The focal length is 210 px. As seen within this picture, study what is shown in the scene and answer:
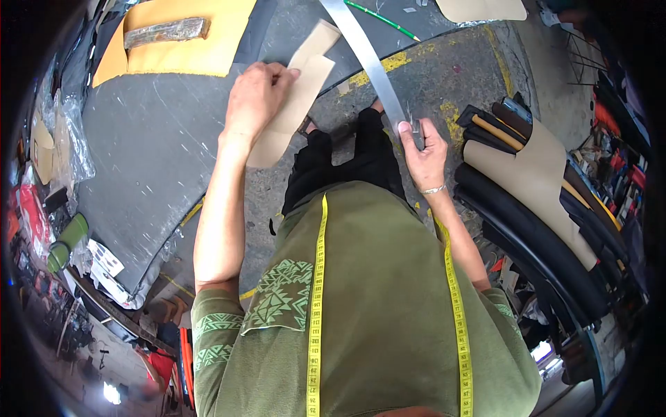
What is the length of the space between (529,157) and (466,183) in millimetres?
560

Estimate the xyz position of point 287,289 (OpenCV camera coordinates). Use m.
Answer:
(-0.054, 0.077, 0.220)

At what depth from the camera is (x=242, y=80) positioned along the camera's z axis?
212mm

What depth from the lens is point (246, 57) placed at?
259 millimetres

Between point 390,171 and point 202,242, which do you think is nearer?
point 202,242

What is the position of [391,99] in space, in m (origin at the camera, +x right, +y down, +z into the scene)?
(0.080, -0.174, 0.272)

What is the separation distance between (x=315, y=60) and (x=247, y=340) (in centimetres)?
38.9

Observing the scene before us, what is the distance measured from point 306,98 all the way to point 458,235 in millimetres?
357

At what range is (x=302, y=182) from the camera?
0.561 metres

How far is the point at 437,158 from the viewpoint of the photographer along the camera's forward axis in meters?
0.300

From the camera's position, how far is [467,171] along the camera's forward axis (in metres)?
1.350

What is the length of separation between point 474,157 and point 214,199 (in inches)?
60.33

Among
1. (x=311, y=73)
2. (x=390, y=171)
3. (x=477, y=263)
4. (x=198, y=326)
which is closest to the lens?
(x=198, y=326)

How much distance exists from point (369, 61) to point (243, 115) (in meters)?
0.178

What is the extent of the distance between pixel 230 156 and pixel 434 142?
28.8 centimetres

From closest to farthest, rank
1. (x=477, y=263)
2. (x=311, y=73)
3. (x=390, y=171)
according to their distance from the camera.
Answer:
1. (x=311, y=73)
2. (x=477, y=263)
3. (x=390, y=171)

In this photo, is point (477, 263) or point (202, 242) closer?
point (202, 242)

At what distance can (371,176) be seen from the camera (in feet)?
1.823

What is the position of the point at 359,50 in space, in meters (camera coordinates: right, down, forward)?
(0.029, -0.218, 0.214)

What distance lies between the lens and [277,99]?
0.791 ft

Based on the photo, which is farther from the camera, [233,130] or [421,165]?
[421,165]

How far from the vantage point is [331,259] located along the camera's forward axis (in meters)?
0.261

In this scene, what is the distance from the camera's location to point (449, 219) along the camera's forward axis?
33.6cm
